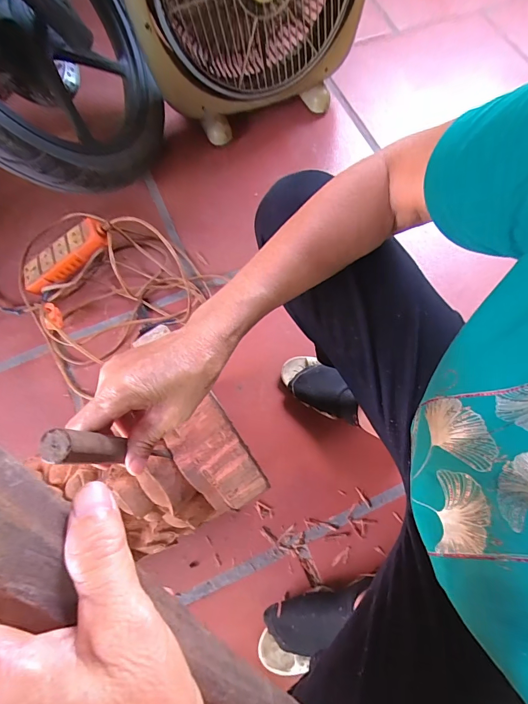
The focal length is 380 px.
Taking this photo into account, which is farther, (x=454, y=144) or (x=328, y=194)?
(x=328, y=194)

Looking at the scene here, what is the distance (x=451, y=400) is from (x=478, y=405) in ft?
0.08

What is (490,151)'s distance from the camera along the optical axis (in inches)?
9.61

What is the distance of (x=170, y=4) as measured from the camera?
70.4 cm

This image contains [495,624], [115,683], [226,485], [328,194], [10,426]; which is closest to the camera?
[115,683]

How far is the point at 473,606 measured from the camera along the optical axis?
0.831 ft

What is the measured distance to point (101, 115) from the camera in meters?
0.88

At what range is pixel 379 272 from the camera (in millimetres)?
375

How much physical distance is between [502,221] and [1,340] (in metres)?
0.83

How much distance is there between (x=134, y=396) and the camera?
27.2cm

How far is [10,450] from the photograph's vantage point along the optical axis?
0.69 m

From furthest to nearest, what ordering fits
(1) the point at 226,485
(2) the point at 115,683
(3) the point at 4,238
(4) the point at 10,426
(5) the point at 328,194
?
(3) the point at 4,238
(4) the point at 10,426
(1) the point at 226,485
(5) the point at 328,194
(2) the point at 115,683

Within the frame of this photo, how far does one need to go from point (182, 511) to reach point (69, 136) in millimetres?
828

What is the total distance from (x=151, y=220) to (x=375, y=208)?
629 mm

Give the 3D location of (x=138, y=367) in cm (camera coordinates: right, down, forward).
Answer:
(-9.0, 1.2, 28.0)

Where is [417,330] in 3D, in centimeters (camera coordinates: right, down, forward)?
(16.9, -2.3, 41.2)

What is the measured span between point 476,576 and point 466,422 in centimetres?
11.5

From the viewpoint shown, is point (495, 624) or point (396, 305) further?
point (396, 305)

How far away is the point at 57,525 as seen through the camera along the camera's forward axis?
16.0 cm

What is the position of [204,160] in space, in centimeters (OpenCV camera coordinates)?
(-13.0, -42.8, 89.5)

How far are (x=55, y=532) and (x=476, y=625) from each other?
10.91 inches

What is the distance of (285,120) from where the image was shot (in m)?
0.92

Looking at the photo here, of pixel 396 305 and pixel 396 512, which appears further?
pixel 396 512
